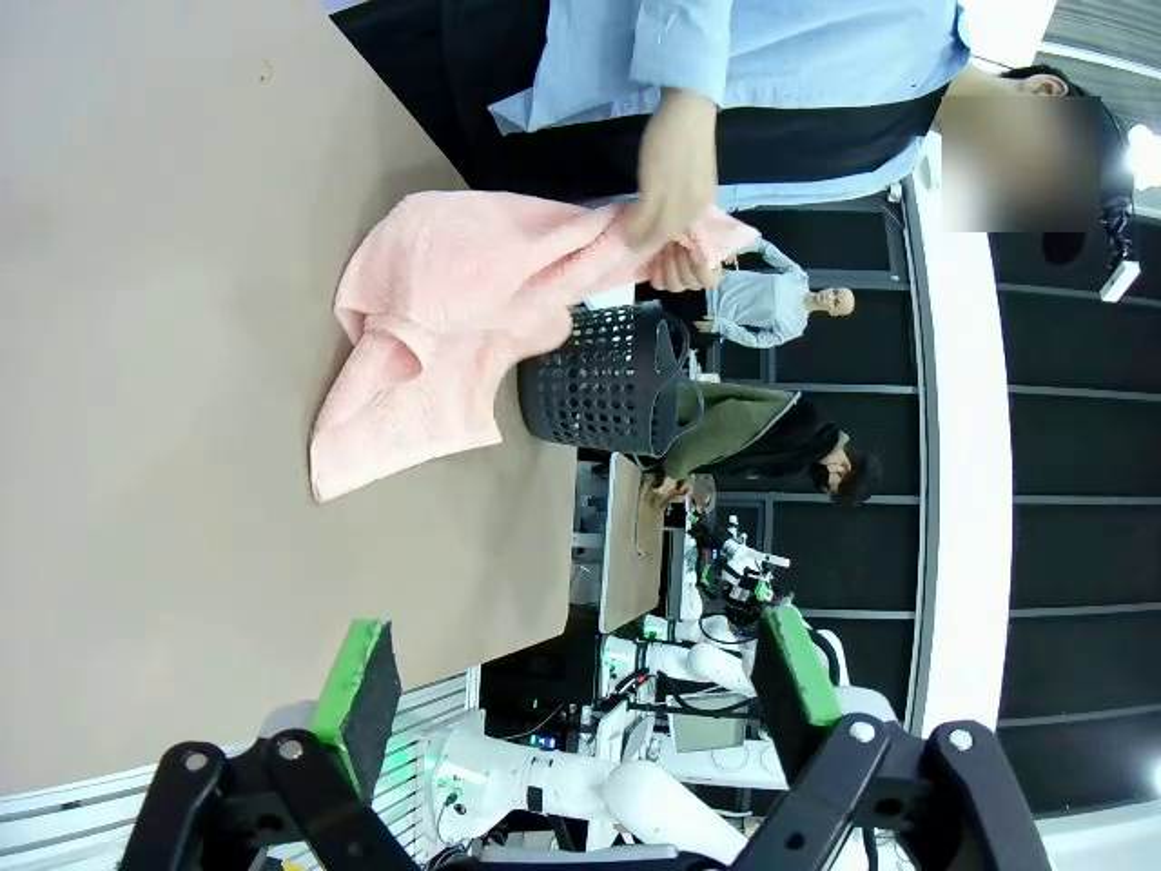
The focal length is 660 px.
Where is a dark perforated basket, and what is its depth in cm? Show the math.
Location: (603, 391)
Opposite edges: (601, 310), (615, 451)
Size in pixels = √((615 - 601)² + (451 - 310)²) = 142 px
Physical size ≈ 20.4 cm
Depth = focal length · physical size / size in pixels = 660 · 20.4 / 142 = 94.8 cm
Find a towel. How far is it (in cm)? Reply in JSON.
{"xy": [461, 289], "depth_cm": 54.9}
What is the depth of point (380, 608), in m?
0.602
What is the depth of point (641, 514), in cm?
257.4
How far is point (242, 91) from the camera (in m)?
0.382
